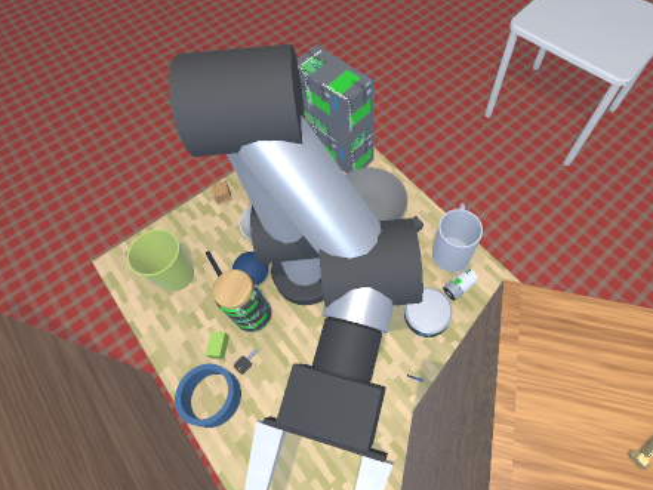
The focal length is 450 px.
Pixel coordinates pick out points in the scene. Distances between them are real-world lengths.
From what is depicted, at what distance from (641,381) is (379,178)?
77.7 cm

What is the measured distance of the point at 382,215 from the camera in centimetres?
92.2

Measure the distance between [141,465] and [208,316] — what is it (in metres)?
0.396

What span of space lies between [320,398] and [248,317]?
320 millimetres

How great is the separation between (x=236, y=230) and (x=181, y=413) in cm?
35.5

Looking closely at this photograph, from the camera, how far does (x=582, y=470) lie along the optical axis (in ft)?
0.577

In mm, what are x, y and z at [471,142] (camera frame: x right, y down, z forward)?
(602, -422, 1767)

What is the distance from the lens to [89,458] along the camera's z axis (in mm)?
860

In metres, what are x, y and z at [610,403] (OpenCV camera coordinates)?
(0.121, 0.067, 0.184)

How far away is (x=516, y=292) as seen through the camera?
20.8 centimetres

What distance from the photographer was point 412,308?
2.626 feet

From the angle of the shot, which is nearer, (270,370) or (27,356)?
(270,370)

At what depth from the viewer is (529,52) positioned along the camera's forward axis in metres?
1.955

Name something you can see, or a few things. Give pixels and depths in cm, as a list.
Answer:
- mug (458, 233): 86.3 cm
- battery (461, 283): 81.2 cm
- cup (159, 256): 88.8 cm

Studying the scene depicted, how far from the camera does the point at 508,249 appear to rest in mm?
1554

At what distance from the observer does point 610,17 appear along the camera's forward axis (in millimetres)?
1382
